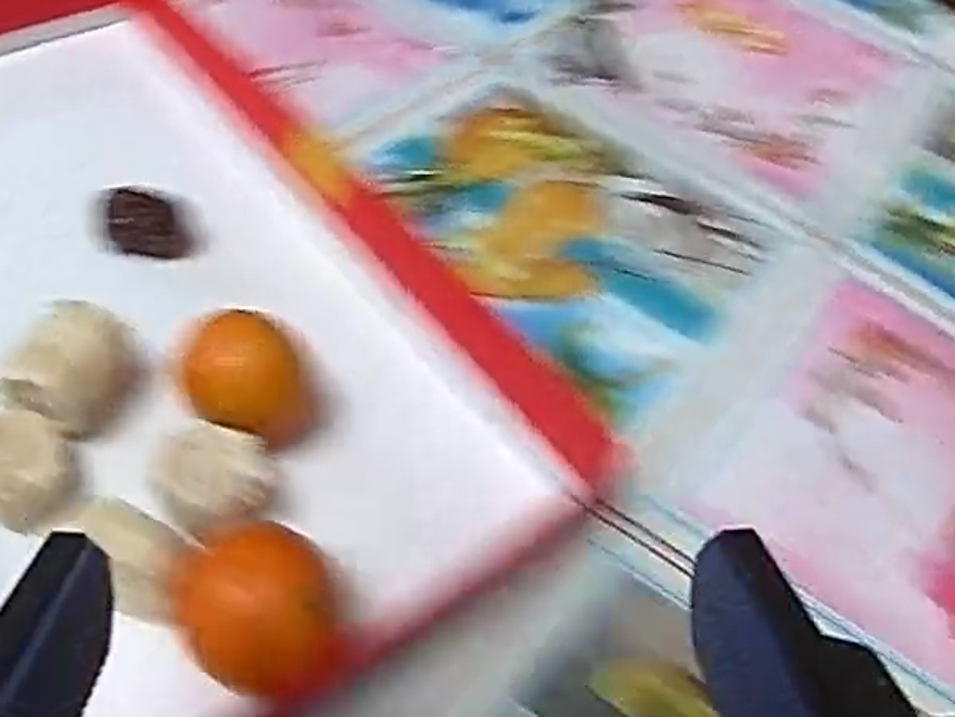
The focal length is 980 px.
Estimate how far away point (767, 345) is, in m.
0.272
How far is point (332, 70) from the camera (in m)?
0.351
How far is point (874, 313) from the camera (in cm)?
28.7
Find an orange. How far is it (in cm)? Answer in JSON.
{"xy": [254, 605], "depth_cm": 16.8}
